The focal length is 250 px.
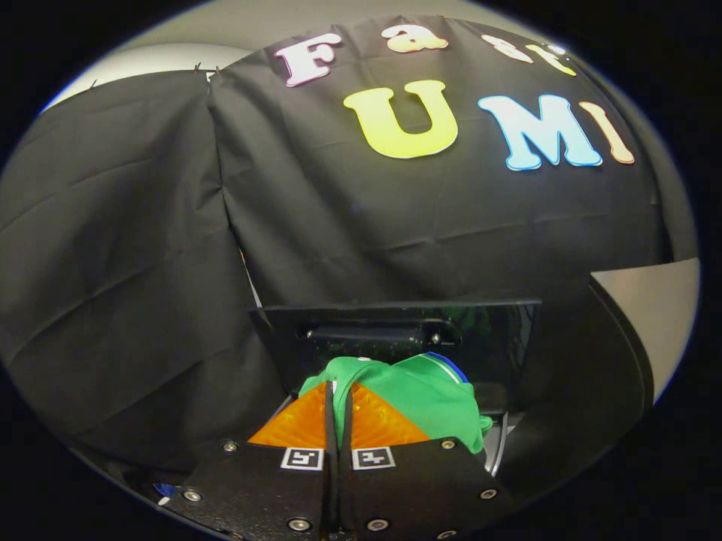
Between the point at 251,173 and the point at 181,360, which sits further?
the point at 251,173

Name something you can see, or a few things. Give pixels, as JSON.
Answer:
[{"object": "washing machine", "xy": [495, 421]}, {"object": "green clothes", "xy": [427, 394]}]

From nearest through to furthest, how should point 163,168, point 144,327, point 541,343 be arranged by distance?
point 144,327, point 163,168, point 541,343

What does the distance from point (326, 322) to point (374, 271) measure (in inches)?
19.68

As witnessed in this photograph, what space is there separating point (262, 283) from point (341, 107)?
2.356 ft

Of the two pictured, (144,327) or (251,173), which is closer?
(144,327)

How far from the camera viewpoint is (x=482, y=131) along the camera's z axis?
55.4 centimetres

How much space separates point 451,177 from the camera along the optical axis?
630mm

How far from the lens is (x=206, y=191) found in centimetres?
64.8

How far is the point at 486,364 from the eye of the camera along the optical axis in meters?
0.235

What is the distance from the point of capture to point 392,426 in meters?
0.089

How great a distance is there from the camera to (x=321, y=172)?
690 mm

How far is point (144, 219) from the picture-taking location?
1.586ft

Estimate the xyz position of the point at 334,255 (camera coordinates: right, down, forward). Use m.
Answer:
(-0.082, -0.055, 0.761)

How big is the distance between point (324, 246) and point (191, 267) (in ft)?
1.363

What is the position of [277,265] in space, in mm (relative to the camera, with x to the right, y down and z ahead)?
(-268, -20, 758)

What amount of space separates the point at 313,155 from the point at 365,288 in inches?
20.14

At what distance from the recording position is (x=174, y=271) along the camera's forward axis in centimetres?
55.5
